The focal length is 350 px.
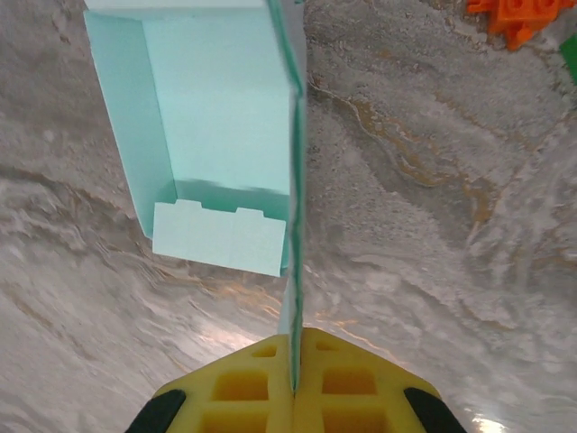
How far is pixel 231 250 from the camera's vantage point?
0.241 meters

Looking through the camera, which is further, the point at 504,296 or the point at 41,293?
the point at 41,293

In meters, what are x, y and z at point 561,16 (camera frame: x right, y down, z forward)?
(0.169, -0.125, 0.218)

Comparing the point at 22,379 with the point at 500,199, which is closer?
the point at 500,199

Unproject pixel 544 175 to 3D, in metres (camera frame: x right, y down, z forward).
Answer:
(0.167, -0.027, 0.229)

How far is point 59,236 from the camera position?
1.035 ft

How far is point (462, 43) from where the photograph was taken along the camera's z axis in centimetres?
23.1

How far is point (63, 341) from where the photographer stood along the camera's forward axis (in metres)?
0.326

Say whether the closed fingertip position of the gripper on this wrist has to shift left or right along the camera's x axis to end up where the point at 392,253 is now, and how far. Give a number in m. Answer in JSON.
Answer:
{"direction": "right", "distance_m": 0.073}

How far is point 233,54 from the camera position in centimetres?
20.0

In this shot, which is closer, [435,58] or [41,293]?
[435,58]

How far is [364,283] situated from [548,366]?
13.5cm

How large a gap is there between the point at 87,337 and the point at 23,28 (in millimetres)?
277

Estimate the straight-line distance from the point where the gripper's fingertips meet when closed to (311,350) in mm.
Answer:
15

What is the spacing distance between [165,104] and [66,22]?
0.513 ft

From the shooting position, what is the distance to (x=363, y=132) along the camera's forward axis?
0.251 meters

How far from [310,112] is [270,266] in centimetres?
11.4

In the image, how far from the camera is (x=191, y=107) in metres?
0.223

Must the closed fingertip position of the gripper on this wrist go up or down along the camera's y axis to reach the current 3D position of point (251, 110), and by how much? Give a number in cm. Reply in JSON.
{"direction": "up", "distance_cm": 10.1}

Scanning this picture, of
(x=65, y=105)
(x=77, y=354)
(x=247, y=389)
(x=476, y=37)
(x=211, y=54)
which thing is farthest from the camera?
(x=77, y=354)

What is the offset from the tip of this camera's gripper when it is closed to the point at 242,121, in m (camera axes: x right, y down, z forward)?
(-0.031, -0.096, 0.129)

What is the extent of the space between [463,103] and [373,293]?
146 mm

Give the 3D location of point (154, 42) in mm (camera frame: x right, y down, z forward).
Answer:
(-78, -101, 203)

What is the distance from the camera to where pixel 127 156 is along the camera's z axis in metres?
0.225

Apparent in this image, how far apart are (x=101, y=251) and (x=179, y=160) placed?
128mm

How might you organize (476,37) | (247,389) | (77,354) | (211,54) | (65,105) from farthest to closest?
(77,354) → (65,105) → (476,37) → (211,54) → (247,389)

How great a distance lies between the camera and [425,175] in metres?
0.245
